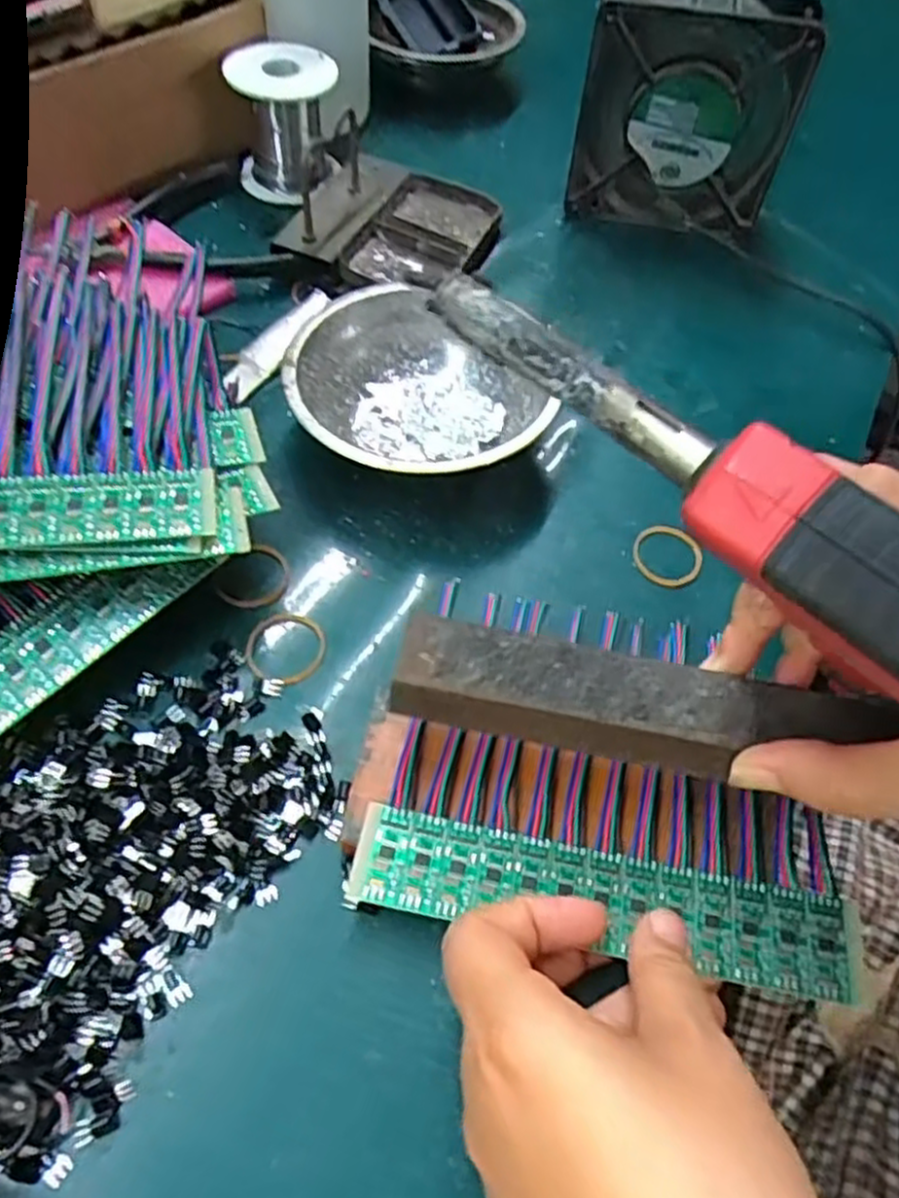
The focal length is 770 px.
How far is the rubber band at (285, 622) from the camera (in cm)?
31.7
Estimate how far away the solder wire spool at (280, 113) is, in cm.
47.4
